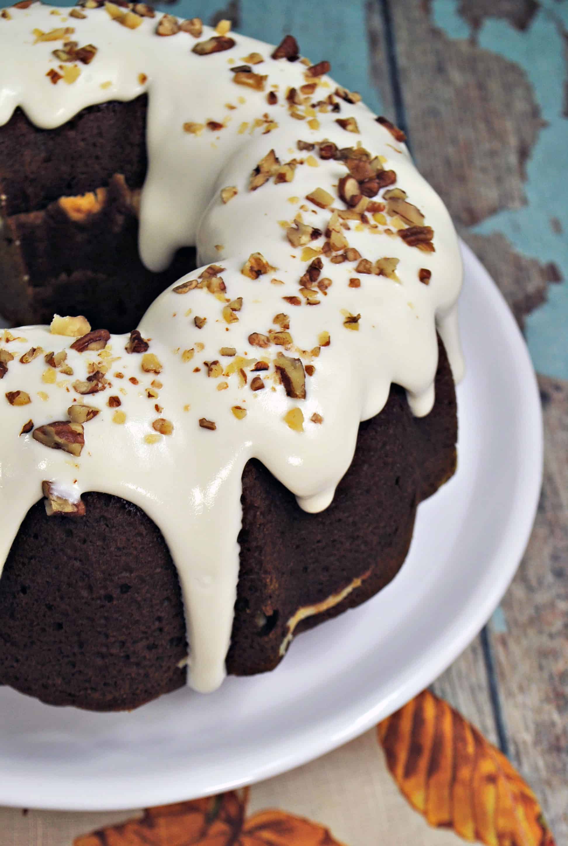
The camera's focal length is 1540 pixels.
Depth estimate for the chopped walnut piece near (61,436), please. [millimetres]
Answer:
444 mm.
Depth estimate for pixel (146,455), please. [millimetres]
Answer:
453 mm.
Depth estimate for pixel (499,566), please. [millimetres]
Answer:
539 mm.
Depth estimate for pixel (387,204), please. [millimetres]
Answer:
509 mm.
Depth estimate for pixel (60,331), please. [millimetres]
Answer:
475 mm.
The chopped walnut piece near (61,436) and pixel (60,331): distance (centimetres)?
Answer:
4.5 cm.
